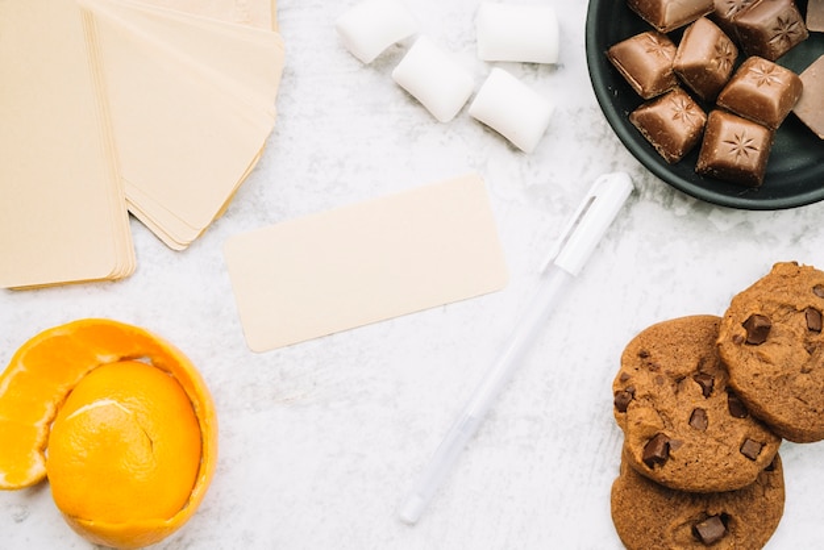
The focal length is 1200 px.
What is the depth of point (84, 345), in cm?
41.9
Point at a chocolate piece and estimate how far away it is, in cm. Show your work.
Pixel: (761, 92)
Opposite edges: (719, 95), (802, 88)
Size in the image = √((802 - 719)² + (95 - 88)²) = 83 px
True size ≈ 2.8 cm
Distance from the camera = focal length × true size / size in the image = 1200 × 2.8 / 83 = 40.5 cm
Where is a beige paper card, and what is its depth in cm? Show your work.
Pixel: (366, 262)
Opposite edges: (237, 296), (495, 228)
Size in the image = √((495 - 237)² + (296 - 228)²) = 267 px
True size ≈ 9.8 cm
Distance from the camera = focal length × true size / size in the image = 1200 × 9.8 / 267 = 44.0 cm
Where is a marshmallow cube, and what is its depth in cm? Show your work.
Pixel: (435, 79)
Opposite edges: (408, 51), (461, 107)
Size in the image = √((461 - 408)² + (107 - 51)²) = 77 px
True size ≈ 2.7 cm
Distance from the camera = focal length × true size / size in the image = 1200 × 2.7 / 77 = 42.1 cm
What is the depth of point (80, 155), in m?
0.432
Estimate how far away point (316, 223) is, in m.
0.438
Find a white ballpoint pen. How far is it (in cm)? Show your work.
Pixel: (523, 330)
Opposite edges: (407, 523), (623, 173)
Size in the image = √((623 - 407)² + (523 - 173)²) = 411 px
True size ≈ 14.7 cm
Distance from the camera = focal length × true size / size in the image = 1200 × 14.7 / 411 = 42.9 cm
